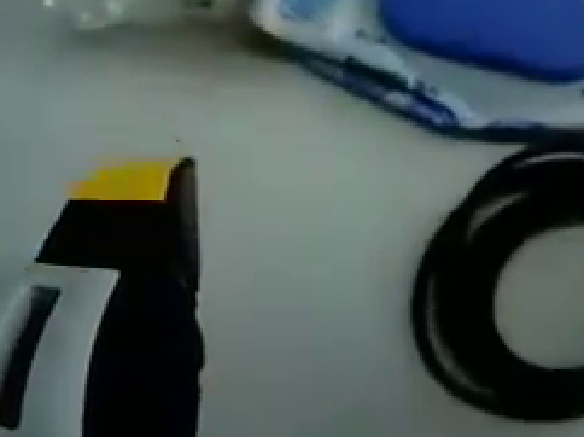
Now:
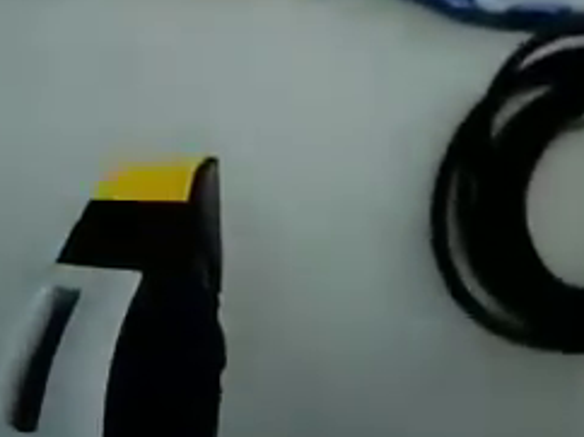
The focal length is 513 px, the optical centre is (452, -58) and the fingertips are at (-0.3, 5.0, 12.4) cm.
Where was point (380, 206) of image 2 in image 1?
[364, 302]
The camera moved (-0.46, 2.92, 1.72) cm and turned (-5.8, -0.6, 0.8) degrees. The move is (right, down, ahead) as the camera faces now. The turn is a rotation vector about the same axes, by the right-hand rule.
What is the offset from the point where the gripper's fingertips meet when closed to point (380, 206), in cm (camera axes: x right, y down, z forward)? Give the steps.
Match in image 1: (364, 302)
Lens distortion: too large to triangulate
Estimated depth ≈ 14.3 cm
Right of the camera ≈ -2.3 cm
Down from the camera ≈ 8.2 cm
Offset = (right, down, depth) - fingertips = (-2.3, 8.2, 14.3) - (-0.3, 5.0, 12.4) = (-2.0, 3.2, 1.9) cm
Is that point where the fingertips would close? no
